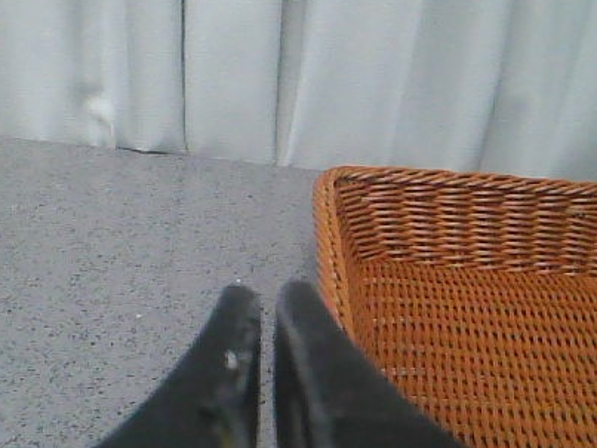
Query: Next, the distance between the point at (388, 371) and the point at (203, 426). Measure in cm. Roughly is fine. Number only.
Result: 33
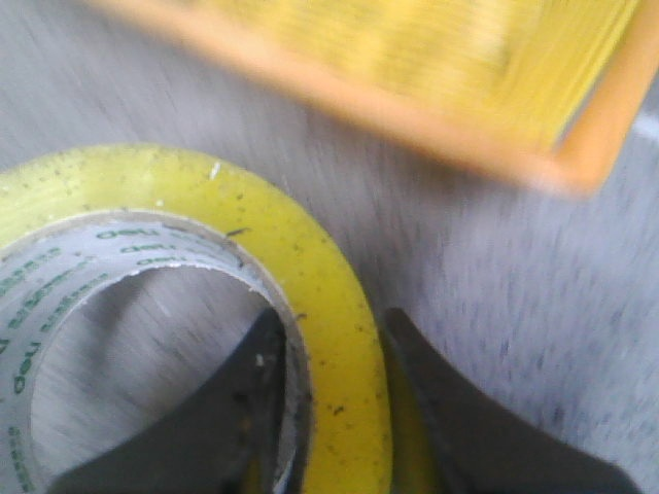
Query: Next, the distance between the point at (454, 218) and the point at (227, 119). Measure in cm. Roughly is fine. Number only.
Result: 11
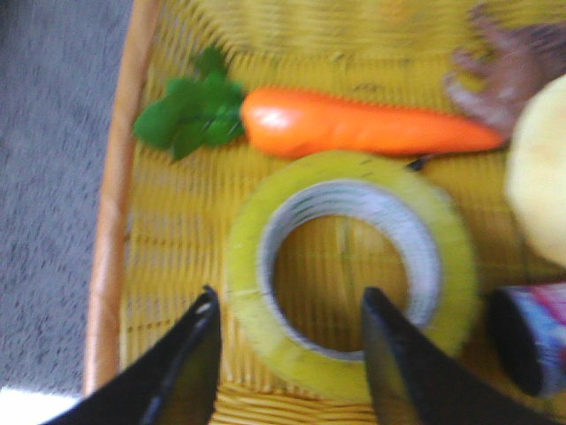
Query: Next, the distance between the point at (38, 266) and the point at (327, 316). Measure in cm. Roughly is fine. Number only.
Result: 18
